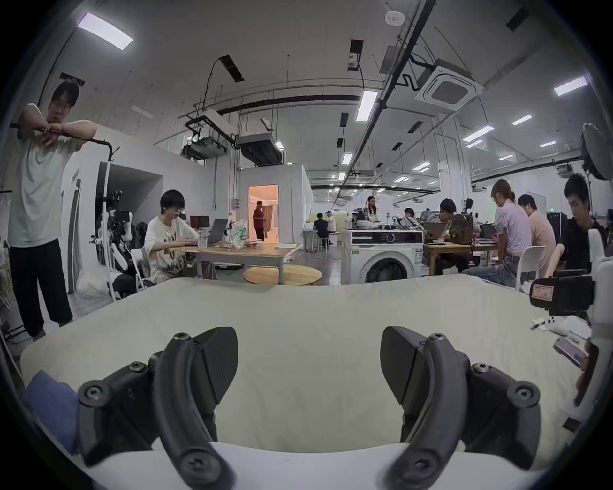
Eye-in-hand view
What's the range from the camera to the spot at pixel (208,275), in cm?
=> 155
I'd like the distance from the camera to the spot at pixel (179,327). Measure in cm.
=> 45
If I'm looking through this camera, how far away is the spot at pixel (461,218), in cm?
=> 119
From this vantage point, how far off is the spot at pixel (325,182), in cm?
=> 755
